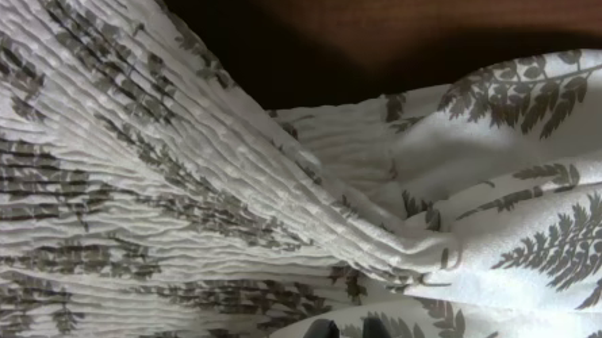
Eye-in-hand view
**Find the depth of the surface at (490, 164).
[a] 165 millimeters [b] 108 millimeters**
[a]

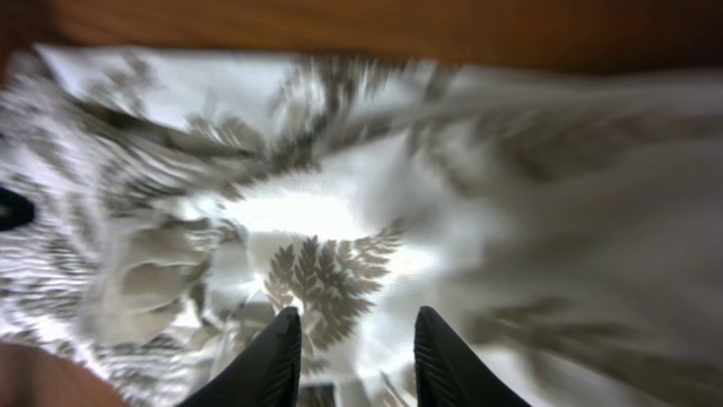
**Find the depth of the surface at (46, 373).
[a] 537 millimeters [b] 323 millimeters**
[b]

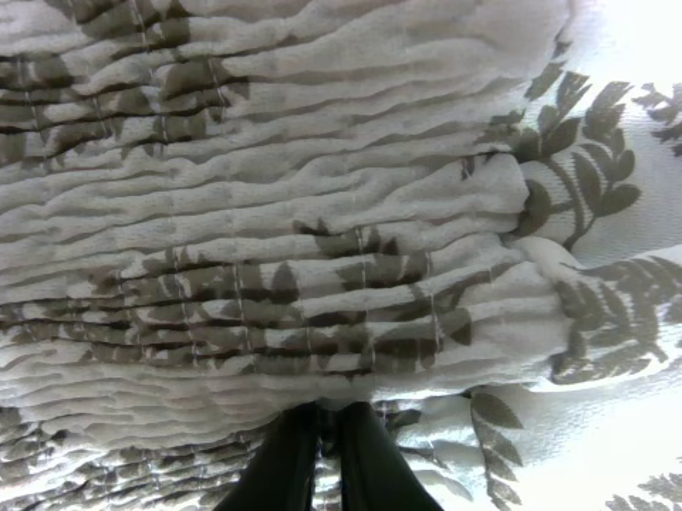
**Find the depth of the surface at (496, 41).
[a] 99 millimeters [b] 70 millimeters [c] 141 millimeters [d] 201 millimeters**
[b]

